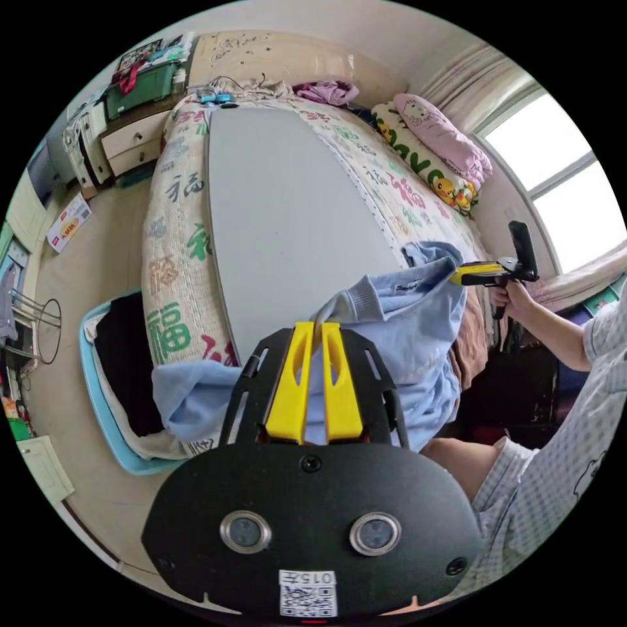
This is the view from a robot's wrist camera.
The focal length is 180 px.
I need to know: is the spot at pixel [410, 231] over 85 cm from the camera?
No
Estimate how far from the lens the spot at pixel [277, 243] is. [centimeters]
Its depth is about 39.3 cm.
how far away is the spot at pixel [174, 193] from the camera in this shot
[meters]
The depth is 0.347 m.
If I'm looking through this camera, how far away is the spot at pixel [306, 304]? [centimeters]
The spot at pixel [306, 304] sits about 38.0 cm away.
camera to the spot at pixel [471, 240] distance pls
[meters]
Around 1.002 m.
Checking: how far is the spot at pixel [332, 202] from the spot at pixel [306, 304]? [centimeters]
They're about 35.7 cm apart.
